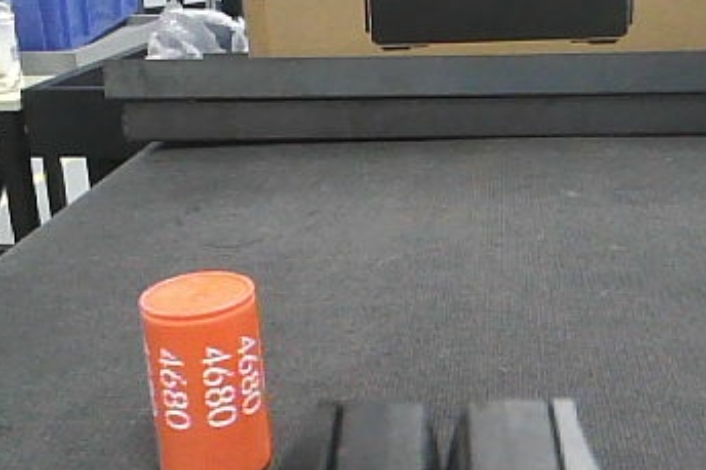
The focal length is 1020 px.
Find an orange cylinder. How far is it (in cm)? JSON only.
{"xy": [208, 380], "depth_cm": 38.6}
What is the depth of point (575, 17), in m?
0.921
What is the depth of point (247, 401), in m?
0.397
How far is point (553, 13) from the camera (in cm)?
92.0
